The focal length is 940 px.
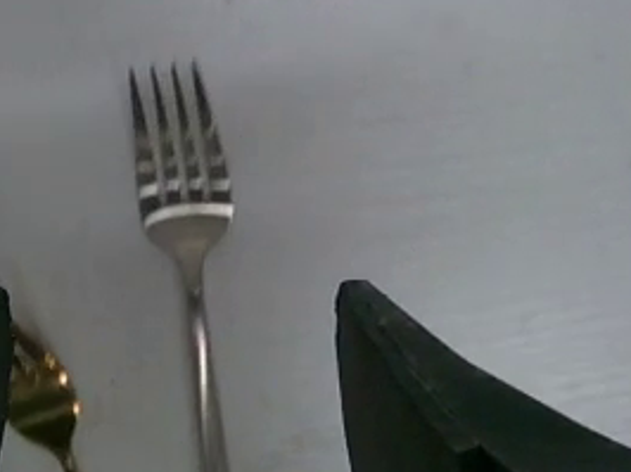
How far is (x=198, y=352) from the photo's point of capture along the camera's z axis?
11.18 inches

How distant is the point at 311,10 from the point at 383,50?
0.077 feet

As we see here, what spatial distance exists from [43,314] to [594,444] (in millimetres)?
220

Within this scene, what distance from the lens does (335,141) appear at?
0.275 metres

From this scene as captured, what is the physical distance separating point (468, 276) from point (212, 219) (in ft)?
0.255

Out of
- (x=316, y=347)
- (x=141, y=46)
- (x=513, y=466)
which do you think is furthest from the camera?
(x=316, y=347)

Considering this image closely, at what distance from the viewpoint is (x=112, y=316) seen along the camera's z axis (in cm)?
28.1

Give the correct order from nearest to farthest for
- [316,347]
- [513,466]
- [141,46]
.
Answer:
[513,466] < [141,46] < [316,347]

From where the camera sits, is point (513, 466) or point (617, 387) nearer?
point (513, 466)

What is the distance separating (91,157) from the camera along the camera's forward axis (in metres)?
0.270

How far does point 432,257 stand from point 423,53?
0.197ft

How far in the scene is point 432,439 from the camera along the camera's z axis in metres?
0.088

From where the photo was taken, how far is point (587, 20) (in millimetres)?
272

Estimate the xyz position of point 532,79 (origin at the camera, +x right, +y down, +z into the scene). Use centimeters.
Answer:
(6.1, -4.5, 27.5)

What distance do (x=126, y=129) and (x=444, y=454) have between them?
203mm

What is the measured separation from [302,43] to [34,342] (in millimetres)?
121

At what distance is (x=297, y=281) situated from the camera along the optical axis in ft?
0.928

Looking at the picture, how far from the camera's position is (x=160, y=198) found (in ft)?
0.899

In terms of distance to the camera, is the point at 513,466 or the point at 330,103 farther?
the point at 330,103

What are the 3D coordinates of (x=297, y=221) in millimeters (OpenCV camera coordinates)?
(-6, -4, 279)

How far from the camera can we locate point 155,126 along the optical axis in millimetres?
269

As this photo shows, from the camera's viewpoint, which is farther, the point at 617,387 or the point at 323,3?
the point at 617,387

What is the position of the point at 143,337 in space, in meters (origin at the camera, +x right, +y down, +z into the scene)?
(-0.052, 0.031, 0.283)
